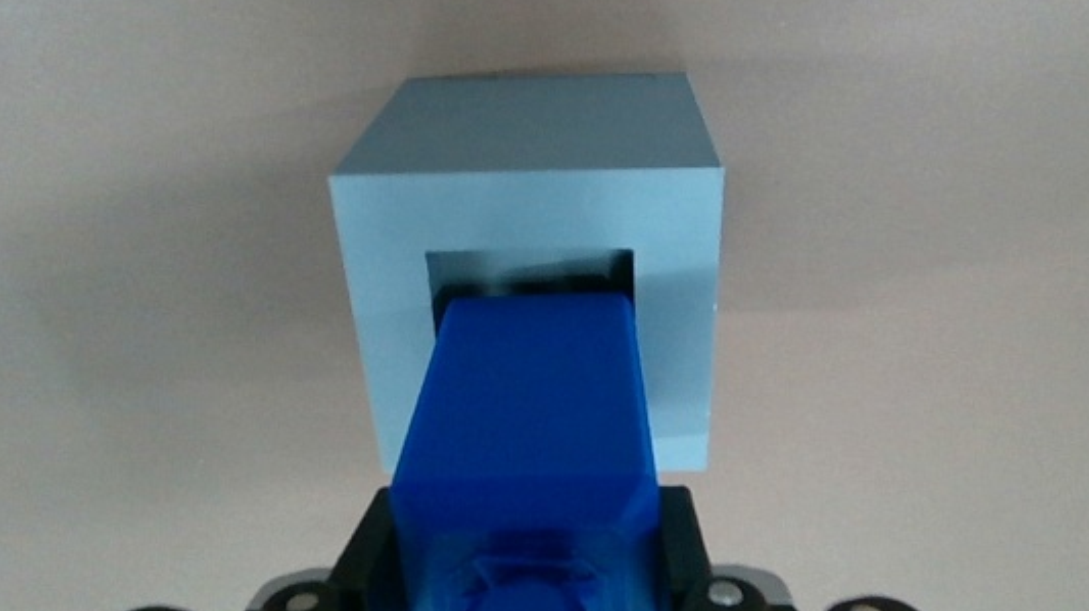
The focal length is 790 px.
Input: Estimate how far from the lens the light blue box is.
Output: ~17.5 cm
